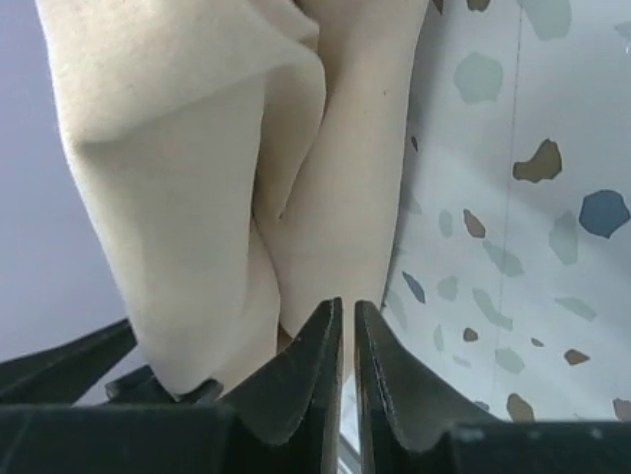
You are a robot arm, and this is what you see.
What is the direct line distance between pixel (114, 75) and pixel (470, 270)?
A. 7.9cm B. 13.1cm

B.

Please estimate how far pixel (298, 75) lies from pixel (415, 78).
A. 9.2cm B. 18.6cm C. 4.6cm

C.

Checking: how far is pixel (415, 78) from my camera right now?
A. 1.9cm B. 18.3cm C. 8.6cm D. 4.0cm

B.

Along the viewing direction, how far away is pixel (114, 75)?
A. 33.8cm B. 55.1cm C. 12.7cm D. 20.8cm

C.

